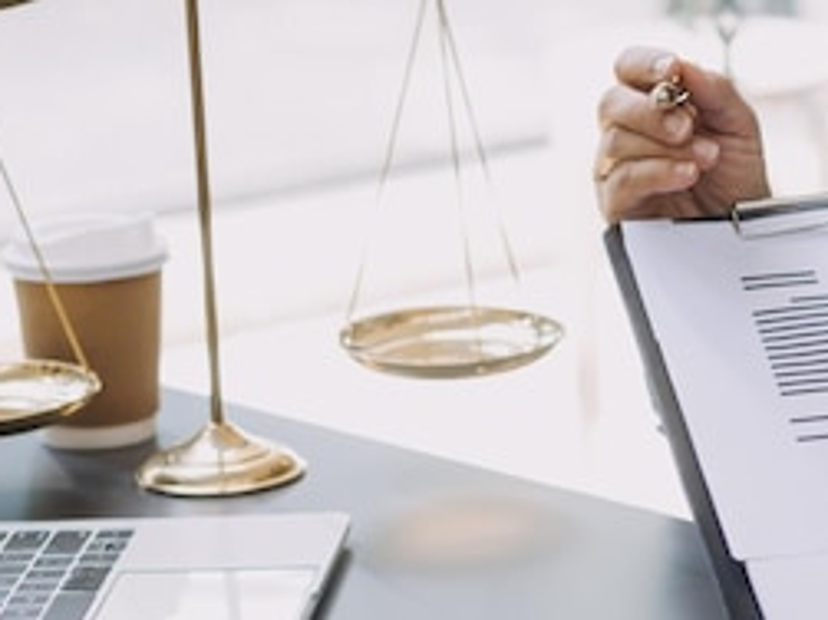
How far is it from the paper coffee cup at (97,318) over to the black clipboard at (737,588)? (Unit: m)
~0.44 m
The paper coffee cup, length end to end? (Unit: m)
~0.12 m
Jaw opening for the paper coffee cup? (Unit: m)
~0.07 m
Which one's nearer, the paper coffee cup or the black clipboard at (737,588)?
The black clipboard
